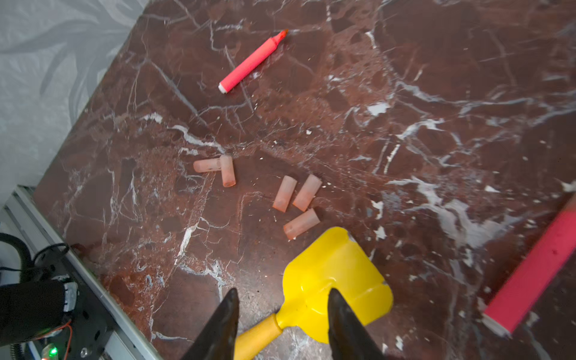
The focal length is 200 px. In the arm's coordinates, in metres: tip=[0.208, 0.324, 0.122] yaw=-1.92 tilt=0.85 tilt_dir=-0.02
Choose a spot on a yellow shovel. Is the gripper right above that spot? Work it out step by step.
Yellow shovel: pixel (337, 274)
Spot straight below the gripper: (316, 275)
Error right in the image ~ 0.019 m
Error up in the image ~ 0.001 m
Image right, in the arm's axes = (cos(yaw), sin(yaw)) = (cos(-1.92), sin(-1.92)) = (-0.342, -0.940)
Image up, in the arm's axes = (-sin(yaw), cos(yaw)) = (0.940, -0.342)
Move = error right * image right + error up * image up = 0.019 * (-0.342, -0.940) + 0.001 * (0.940, -0.342) = (-0.006, -0.018) m
Target = tip + move = (0.208, 0.324) + (-0.006, -0.018) = (0.202, 0.306) m
Length of the move = sqrt((-0.006)**2 + (-0.018)**2) = 0.019 m
Lined up (within 0.02 m)? 0.019 < 0.02, so yes
